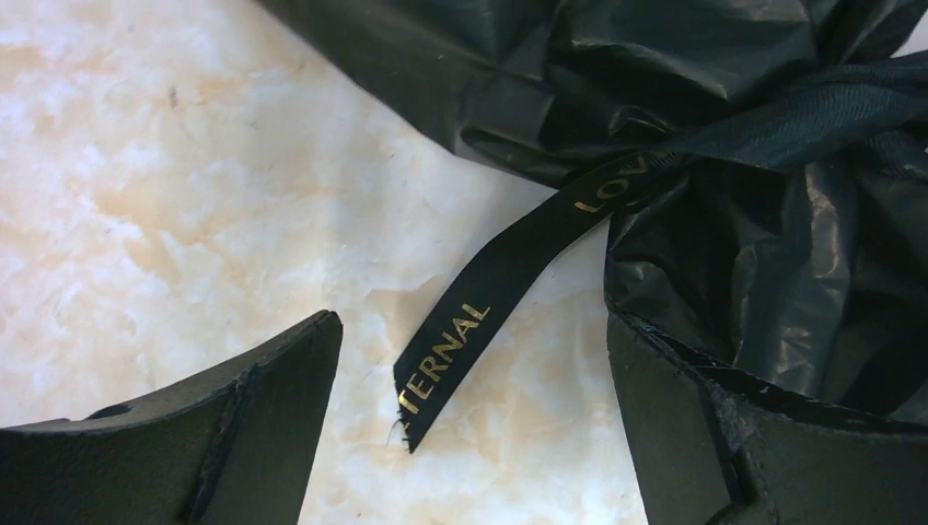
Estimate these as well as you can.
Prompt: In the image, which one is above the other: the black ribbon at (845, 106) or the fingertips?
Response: the black ribbon at (845, 106)

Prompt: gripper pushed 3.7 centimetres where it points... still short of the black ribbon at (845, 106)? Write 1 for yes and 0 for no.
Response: 0

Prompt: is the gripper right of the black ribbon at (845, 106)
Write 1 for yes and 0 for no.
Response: 0

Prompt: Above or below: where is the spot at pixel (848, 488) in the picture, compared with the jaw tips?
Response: below

